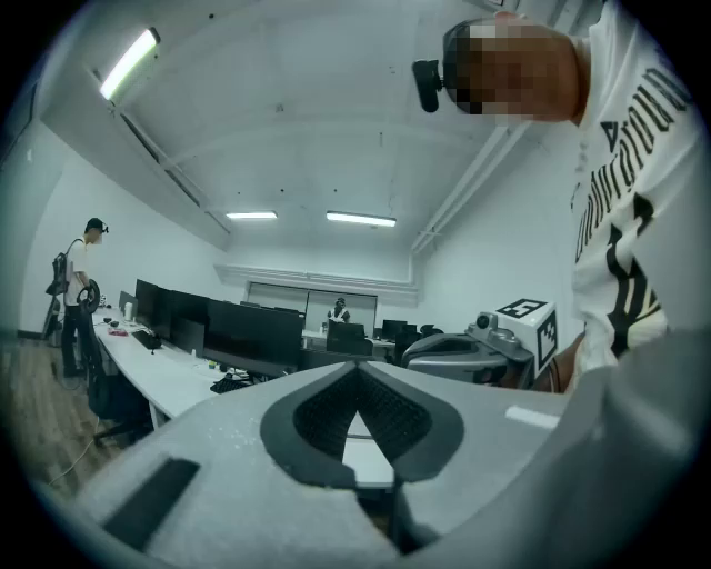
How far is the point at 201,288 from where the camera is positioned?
3.47 m

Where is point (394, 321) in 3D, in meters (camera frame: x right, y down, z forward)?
(0.913, 0.960, 3.753)

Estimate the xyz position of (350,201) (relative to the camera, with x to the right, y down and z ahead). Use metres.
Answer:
(-0.099, -1.594, 3.210)

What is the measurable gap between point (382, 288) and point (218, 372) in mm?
3536

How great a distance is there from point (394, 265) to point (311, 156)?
300.0cm

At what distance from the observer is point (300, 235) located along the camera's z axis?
14.251 feet

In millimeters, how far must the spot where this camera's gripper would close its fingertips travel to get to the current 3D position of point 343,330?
1761

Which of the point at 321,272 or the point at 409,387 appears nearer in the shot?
the point at 409,387

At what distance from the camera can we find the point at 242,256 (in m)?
4.31

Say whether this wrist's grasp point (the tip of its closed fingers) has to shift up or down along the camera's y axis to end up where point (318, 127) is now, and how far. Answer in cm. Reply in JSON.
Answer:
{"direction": "up", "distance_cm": 207.2}

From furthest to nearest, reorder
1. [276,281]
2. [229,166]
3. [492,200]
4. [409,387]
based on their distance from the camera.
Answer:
[276,281], [229,166], [492,200], [409,387]

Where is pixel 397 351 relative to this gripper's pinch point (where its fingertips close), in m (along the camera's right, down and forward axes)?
(0.773, 1.286, 2.837)

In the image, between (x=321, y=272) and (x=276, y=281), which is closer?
(x=321, y=272)

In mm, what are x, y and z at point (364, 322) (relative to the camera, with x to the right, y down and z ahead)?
(242, 1080, 4161)

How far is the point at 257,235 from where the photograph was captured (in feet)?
14.40

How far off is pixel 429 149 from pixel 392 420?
9.054 ft

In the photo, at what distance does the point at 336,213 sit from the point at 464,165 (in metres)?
2.17

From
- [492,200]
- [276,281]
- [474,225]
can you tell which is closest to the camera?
[492,200]

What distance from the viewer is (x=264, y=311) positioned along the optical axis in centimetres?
84.6

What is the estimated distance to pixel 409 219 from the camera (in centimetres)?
349.6

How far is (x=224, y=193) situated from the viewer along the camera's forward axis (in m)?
3.04

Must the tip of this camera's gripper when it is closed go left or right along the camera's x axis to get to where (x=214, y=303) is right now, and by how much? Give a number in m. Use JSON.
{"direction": "left", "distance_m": 0.856}

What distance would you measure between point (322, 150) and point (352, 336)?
2.60 m

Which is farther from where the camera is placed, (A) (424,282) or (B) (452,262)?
(A) (424,282)

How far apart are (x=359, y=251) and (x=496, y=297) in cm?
319.7

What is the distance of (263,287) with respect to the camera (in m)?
4.40

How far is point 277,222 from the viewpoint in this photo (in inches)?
165.94
